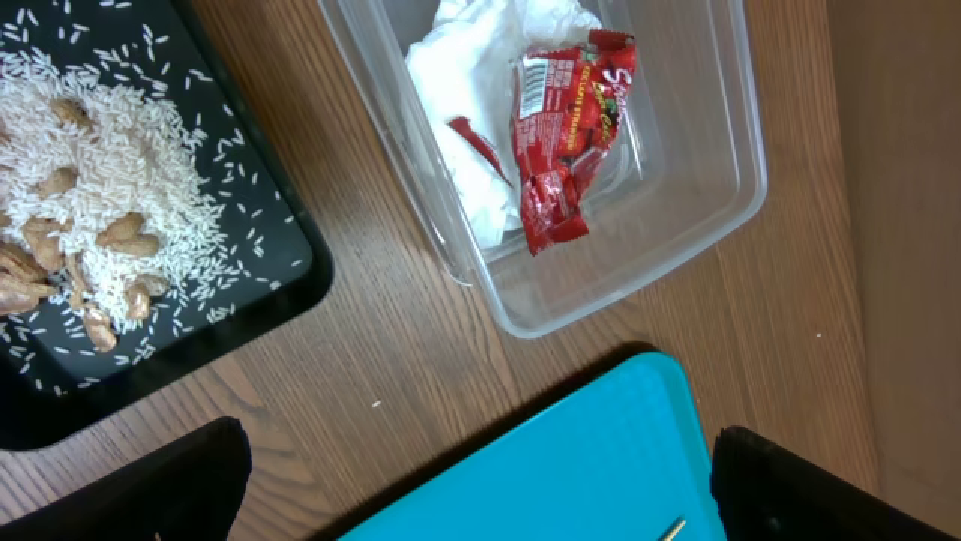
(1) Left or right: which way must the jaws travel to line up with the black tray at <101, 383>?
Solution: left
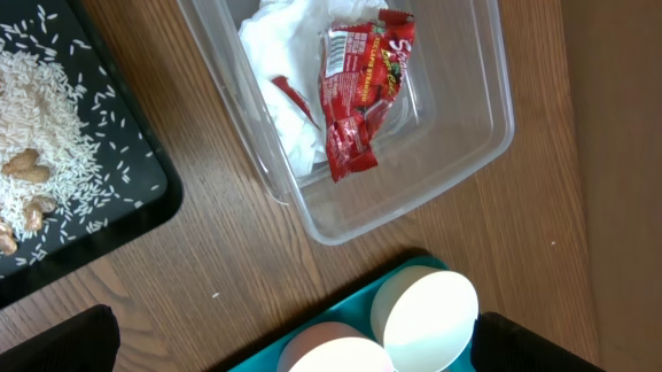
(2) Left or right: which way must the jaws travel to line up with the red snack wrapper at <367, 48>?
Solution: right
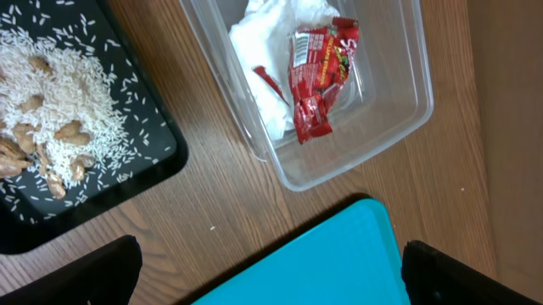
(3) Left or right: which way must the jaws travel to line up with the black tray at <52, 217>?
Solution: left
